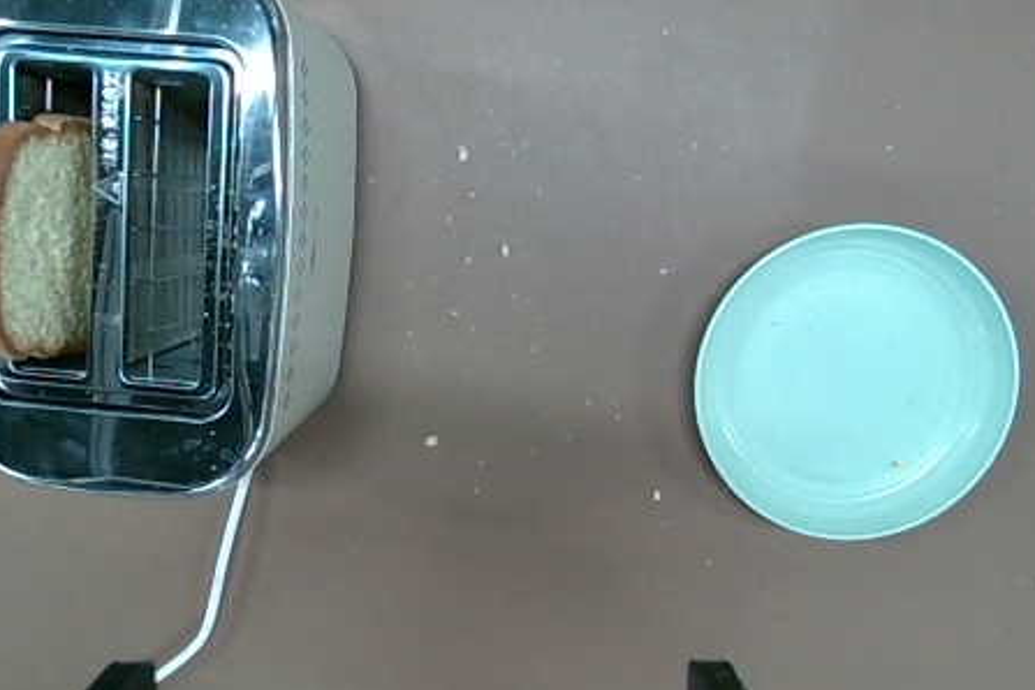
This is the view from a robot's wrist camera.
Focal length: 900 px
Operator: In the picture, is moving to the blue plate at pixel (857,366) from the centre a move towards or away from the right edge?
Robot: Towards
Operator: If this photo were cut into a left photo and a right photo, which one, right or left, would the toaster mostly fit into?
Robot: Left
